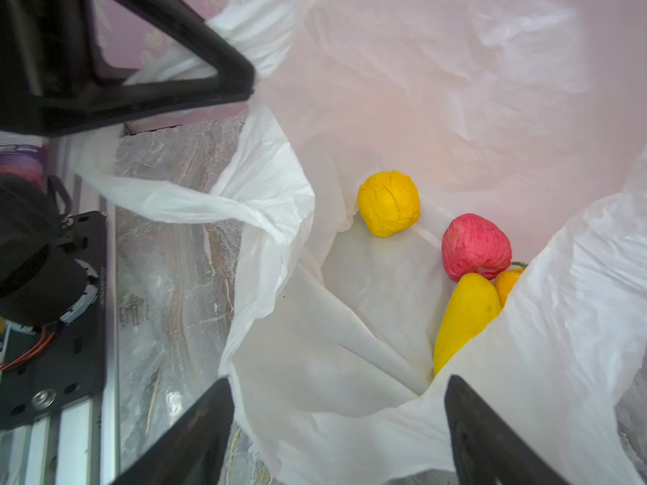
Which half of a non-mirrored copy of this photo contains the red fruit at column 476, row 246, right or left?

Right

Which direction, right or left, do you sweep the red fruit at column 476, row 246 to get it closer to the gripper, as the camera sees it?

Left

